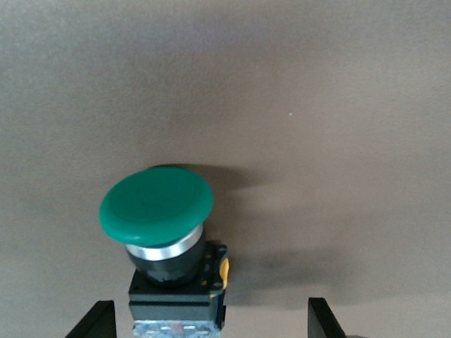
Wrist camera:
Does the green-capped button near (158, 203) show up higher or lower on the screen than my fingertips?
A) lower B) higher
B
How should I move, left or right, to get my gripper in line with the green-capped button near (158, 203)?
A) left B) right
A
